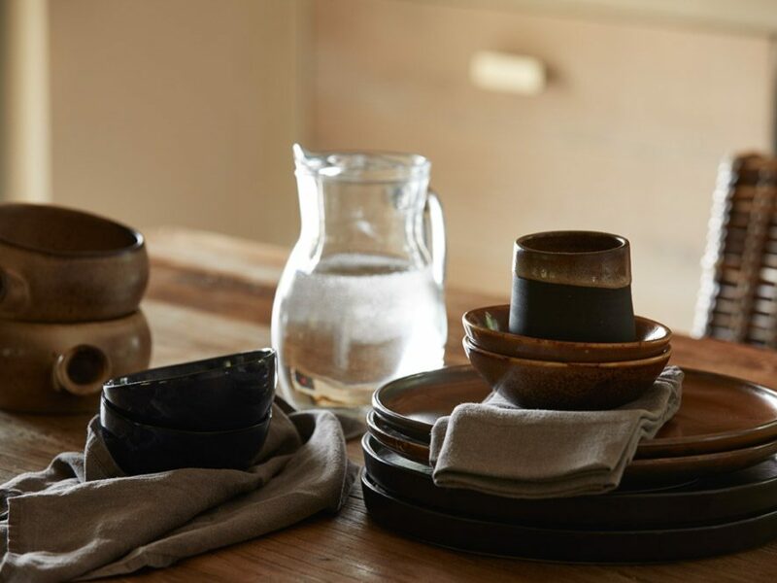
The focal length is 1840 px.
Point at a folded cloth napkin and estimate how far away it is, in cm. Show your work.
Location: (546, 444)
Edge pixels: (431, 463), (676, 411)
Span in the image = √((676 − 431)² + (463 − 411)²) = 250 px
Physical span ≈ 15.5 cm
Depth = focal length × physical span ÷ span in the image = 1840 × 15.5 ÷ 250 = 114.1 cm
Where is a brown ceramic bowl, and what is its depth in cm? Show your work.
Location: (560, 351)
Edge pixels: (467, 333), (665, 349)
Span in the image = √((665 − 467)² + (349 − 333)²) = 199 px
Physical span ≈ 12.9 cm
Depth = focal length × physical span ÷ span in the image = 1840 × 12.9 ÷ 199 = 119.3 cm
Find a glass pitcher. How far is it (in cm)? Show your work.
Location: (359, 279)
Edge pixels: (340, 407), (381, 153)
Span in the image = √((381 − 340)² + (407 − 153)²) = 257 px
Physical span ≈ 20.4 cm
Depth = focal length × physical span ÷ span in the image = 1840 × 20.4 ÷ 257 = 146.1 cm
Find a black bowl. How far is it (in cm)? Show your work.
Location: (198, 393)
Edge pixels: (109, 400), (274, 385)
Span in the image = √((274 − 109)² + (400 − 385)²) = 166 px
Physical span ≈ 11.0 cm
Depth = focal length × physical span ÷ span in the image = 1840 × 11.0 ÷ 166 = 121.9 cm
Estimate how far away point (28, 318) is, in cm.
146.0
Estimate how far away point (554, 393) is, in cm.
118.7
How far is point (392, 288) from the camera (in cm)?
144.9
